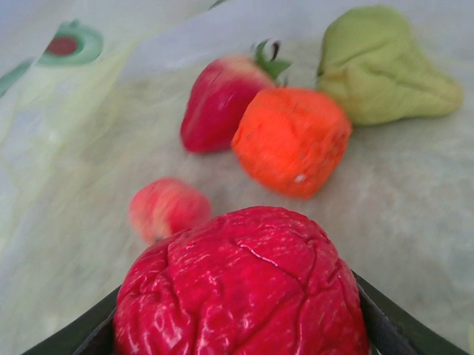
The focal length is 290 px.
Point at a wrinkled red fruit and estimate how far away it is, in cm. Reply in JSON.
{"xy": [240, 295], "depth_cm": 5.3}
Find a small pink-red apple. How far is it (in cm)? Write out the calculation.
Pixel: (169, 209)
Edges: (130, 220), (202, 193)
Apparent size = √((202 - 130)² + (220 - 193)²) = 77 px
Actual size ≈ 3.9 cm
Depth = focal length · actual size / apparent size = 290 · 3.9 / 77 = 14.7 cm
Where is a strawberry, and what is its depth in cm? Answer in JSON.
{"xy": [223, 104], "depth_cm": 17.0}
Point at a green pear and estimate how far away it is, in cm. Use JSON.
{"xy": [385, 66], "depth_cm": 15.6}
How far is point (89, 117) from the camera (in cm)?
26.3
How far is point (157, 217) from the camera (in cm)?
14.1
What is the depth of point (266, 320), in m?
0.05
